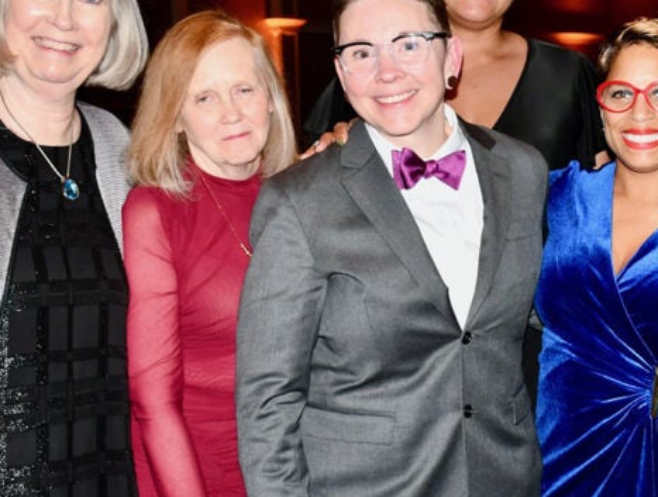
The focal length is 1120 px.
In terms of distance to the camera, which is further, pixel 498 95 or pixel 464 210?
pixel 498 95

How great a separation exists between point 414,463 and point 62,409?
1.88ft

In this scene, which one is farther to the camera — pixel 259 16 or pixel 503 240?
pixel 259 16

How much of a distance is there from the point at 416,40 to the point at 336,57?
0.15 metres

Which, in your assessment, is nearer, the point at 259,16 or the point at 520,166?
the point at 520,166

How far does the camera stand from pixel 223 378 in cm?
194

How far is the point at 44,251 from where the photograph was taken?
1874mm

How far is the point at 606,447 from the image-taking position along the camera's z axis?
2.00 m

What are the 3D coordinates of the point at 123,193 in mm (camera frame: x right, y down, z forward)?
(-347, -95, 1973)

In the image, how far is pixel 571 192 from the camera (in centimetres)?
206

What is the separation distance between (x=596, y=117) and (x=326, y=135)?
2.36 feet

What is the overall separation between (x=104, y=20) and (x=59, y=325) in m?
0.51

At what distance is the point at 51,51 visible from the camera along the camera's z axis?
1.88 m

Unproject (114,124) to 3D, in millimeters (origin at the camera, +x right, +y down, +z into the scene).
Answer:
(-384, -226, 2094)

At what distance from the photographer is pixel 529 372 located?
2194 millimetres

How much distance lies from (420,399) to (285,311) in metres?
0.26

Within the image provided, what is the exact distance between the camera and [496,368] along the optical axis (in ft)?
5.95

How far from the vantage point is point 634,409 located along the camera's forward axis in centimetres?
198

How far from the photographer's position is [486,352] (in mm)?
1796

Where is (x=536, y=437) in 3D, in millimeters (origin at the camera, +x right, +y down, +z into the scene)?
(366, 334, 1959)

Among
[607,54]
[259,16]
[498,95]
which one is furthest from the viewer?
[259,16]

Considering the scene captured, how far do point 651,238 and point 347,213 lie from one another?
0.58 m

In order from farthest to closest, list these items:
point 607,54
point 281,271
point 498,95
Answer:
1. point 498,95
2. point 607,54
3. point 281,271
